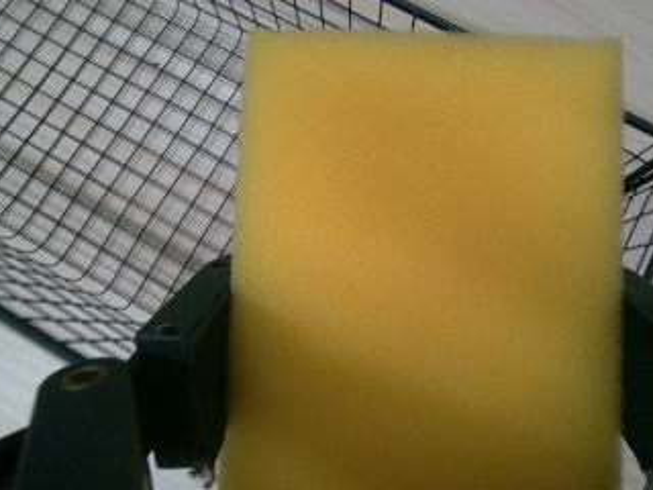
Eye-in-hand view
<question>How far does the camera sit from the point at (474, 278)?</question>
<answer>About 0.072 m.</answer>
<question>Depth to the point at (445, 154), please.</question>
<answer>About 0.072 m.</answer>
<question>I need to know which is nearer the camera, the point at (66, 327) or the point at (558, 346).</question>
<answer>The point at (558, 346).</answer>
<question>What depth would a depth sensor at the camera report for the point at (256, 258)?</question>
<answer>About 0.077 m.</answer>
<question>What's the camera depth reading for the point at (470, 82)?</question>
<answer>About 0.072 m.</answer>
